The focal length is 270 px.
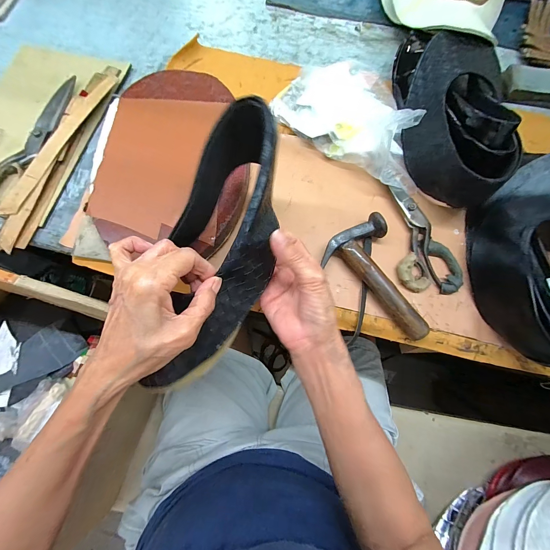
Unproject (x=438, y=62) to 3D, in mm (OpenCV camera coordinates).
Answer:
(217, -282, 354)

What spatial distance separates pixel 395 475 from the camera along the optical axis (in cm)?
23.1

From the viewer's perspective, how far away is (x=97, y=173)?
34.8 cm

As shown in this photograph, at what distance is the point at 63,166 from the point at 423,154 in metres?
0.489

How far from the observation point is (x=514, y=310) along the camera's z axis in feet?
0.935

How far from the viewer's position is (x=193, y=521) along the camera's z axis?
0.282 m

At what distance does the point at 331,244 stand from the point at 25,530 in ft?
1.164

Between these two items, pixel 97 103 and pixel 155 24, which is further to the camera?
pixel 155 24

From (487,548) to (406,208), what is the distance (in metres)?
0.491

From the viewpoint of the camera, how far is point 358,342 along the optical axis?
51.1 cm

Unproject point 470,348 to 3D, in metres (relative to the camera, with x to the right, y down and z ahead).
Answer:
(0.232, 0.088, 0.317)

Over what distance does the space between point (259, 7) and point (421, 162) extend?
1.384ft

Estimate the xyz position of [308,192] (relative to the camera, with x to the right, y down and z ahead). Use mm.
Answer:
(47, -115, 372)

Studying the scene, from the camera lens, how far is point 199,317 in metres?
0.203

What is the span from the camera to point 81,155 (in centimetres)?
38.7

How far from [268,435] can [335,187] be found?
1.200 feet

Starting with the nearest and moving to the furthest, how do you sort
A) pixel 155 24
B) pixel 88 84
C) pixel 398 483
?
pixel 398 483, pixel 88 84, pixel 155 24

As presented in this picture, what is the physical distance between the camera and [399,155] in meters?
0.379

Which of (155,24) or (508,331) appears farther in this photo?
(155,24)

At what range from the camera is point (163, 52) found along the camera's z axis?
45.2 centimetres

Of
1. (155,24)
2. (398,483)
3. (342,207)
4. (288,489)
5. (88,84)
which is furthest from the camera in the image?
(155,24)

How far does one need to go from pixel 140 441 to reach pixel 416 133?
0.683 m
